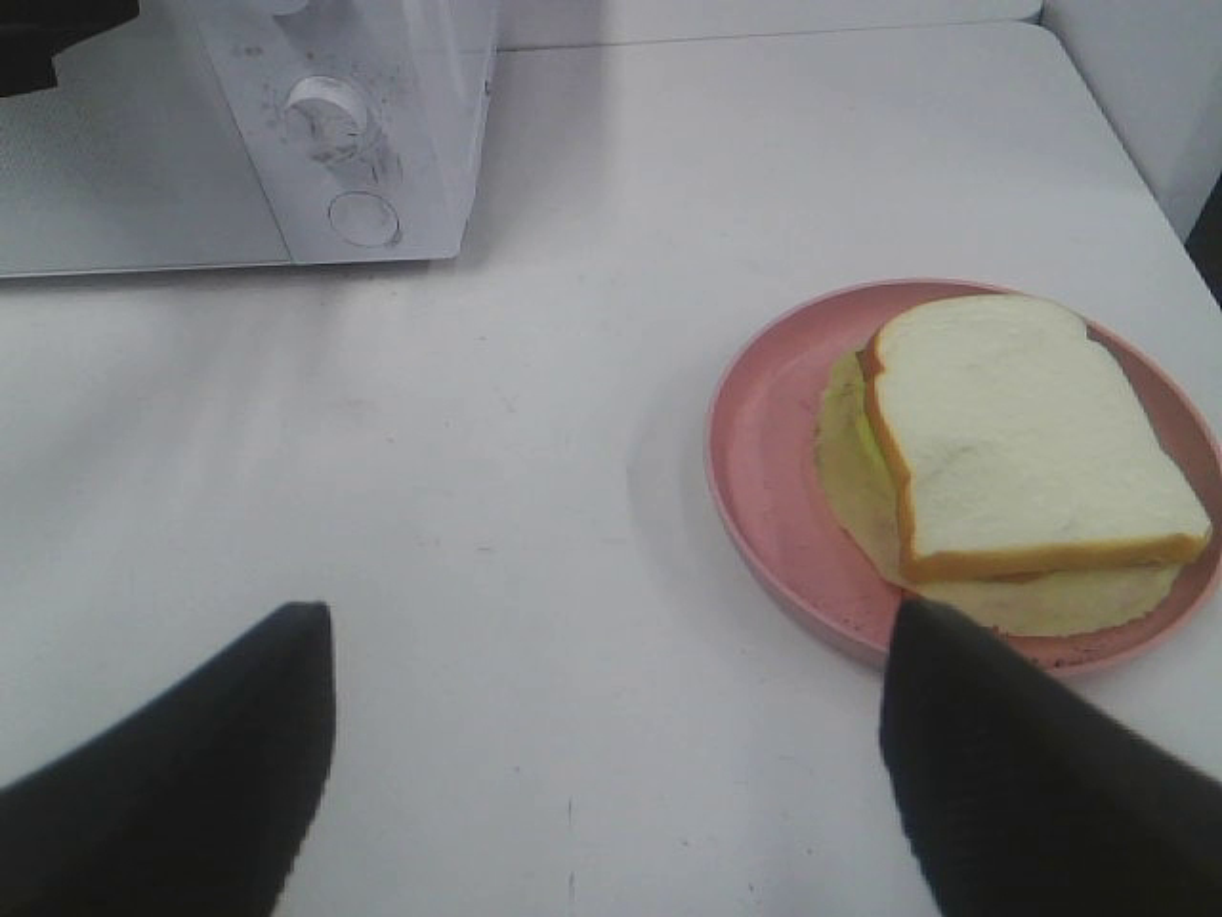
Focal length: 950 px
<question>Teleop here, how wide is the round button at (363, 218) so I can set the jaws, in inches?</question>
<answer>Maybe 1.4 in.</answer>
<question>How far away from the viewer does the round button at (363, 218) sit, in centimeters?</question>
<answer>Maybe 49.8 cm.</answer>
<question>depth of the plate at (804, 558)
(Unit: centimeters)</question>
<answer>Around 40.0 cm.</answer>
